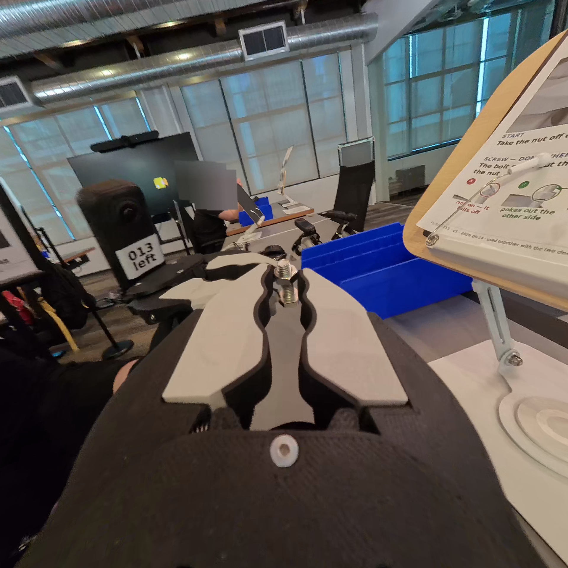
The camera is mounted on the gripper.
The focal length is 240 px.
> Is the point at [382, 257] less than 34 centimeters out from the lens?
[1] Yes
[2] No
2
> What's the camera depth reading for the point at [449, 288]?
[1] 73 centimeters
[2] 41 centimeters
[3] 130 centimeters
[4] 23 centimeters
2
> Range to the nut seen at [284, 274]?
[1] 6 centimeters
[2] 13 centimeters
2
